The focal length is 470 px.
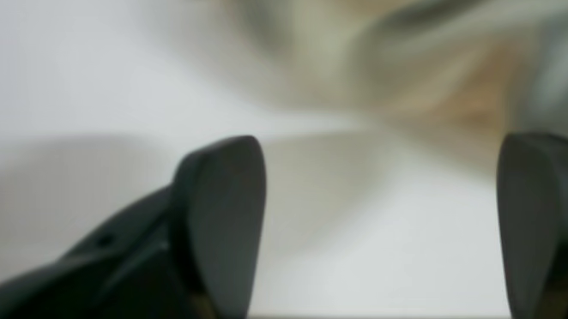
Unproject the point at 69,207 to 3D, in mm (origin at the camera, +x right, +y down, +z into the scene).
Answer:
(-87, 21, 220)

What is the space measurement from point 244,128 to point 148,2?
0.056 m

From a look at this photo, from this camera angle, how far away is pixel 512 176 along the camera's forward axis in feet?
0.300

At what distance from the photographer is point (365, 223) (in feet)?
0.542

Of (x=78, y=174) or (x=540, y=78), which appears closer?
(x=540, y=78)

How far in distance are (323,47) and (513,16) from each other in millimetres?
62

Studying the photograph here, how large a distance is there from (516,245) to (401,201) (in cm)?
7.2

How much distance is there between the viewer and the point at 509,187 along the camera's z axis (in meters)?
0.092

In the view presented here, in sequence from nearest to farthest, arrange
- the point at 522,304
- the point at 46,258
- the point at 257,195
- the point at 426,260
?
1. the point at 522,304
2. the point at 257,195
3. the point at 426,260
4. the point at 46,258

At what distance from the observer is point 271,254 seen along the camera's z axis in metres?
0.184

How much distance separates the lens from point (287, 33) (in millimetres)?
166

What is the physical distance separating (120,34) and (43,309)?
0.145 metres

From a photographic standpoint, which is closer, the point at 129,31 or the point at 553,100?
the point at 553,100

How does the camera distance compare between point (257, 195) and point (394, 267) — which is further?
point (394, 267)

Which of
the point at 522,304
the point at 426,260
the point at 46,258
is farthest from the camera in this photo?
the point at 46,258

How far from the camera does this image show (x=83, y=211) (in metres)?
0.217

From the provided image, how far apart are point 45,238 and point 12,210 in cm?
1.9

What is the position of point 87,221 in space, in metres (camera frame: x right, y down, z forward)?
(-0.079, 0.027, 0.218)

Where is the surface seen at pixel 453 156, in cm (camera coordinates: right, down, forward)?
(5.6, -0.1, 14.8)

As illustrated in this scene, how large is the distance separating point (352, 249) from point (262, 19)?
86 millimetres

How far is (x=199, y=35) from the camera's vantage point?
0.180 metres

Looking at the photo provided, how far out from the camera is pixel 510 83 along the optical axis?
0.138m

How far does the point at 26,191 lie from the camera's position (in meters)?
0.227
